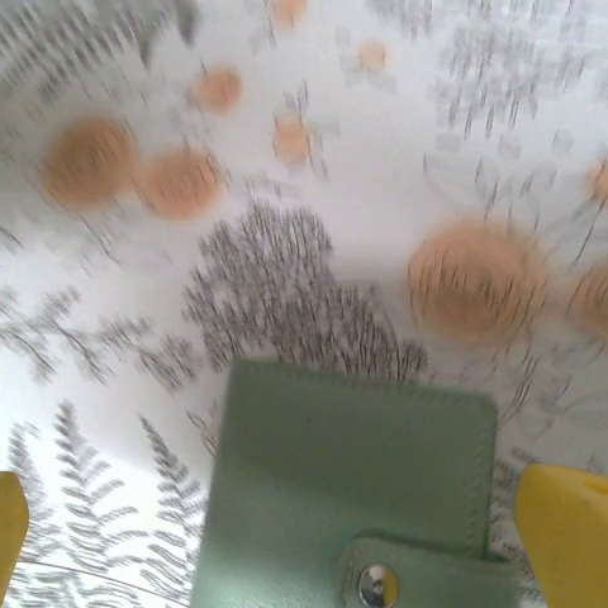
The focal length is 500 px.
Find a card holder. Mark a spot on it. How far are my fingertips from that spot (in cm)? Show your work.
Where the fingertips would meet: at (270, 492), depth ≈ 9.3 cm
Card holder: at (350, 470), depth ≈ 13.6 cm
Ahead = object depth − fingertip depth = 13.6 − 9.3 = 4.3 cm
Right of the fingertips ≈ 2.2 cm
Down from the fingertips ≈ 1.0 cm
Straight-line distance = √(ahead² + right² + down²) = √(4.3² + 2.2² + 1.0²) = 4.9 cm
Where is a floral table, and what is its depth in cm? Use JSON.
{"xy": [6, 317], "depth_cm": 18.2}
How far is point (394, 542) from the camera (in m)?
0.13
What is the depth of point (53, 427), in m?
0.17
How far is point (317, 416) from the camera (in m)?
0.14
